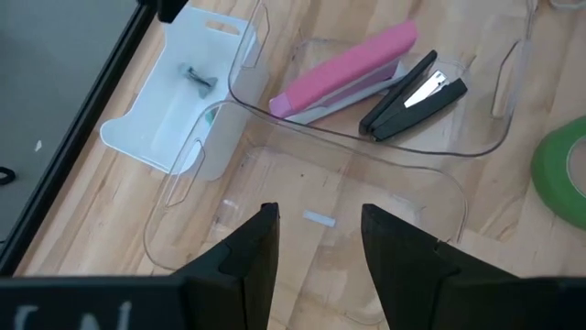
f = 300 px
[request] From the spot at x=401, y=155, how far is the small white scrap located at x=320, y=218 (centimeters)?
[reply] 12.3
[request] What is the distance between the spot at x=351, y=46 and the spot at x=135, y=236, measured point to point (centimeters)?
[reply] 39.0
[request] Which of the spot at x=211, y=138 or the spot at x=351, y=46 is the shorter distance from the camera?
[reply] spot at x=211, y=138
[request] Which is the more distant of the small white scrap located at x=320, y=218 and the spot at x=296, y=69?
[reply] spot at x=296, y=69
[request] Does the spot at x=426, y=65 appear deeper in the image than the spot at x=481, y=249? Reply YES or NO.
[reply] YES
